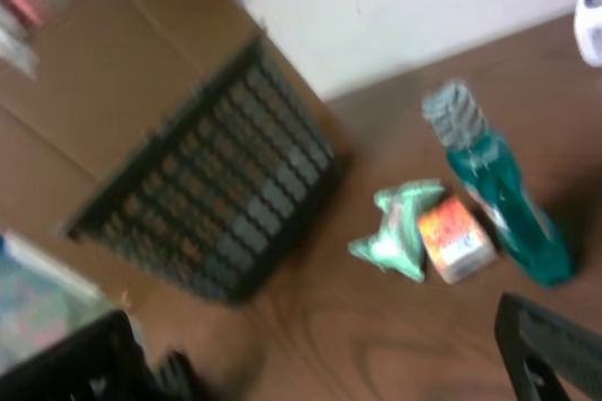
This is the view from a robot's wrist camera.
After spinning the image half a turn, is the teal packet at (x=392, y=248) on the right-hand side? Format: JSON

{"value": "no"}

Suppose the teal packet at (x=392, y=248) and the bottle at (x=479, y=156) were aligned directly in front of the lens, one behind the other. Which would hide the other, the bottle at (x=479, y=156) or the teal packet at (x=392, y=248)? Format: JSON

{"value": "the bottle"}

